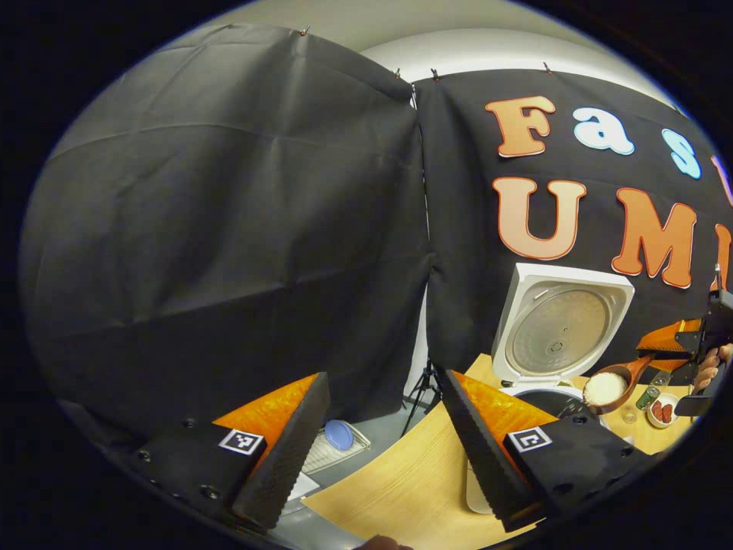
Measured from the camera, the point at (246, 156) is 39.8cm away.
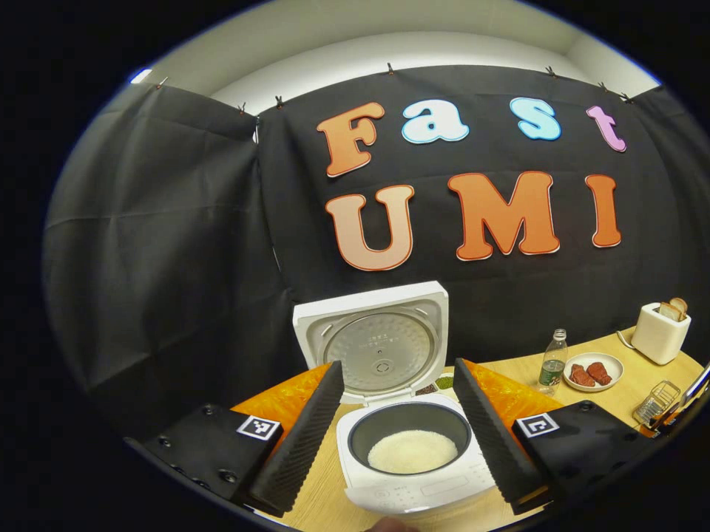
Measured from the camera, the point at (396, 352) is 36.2cm away.
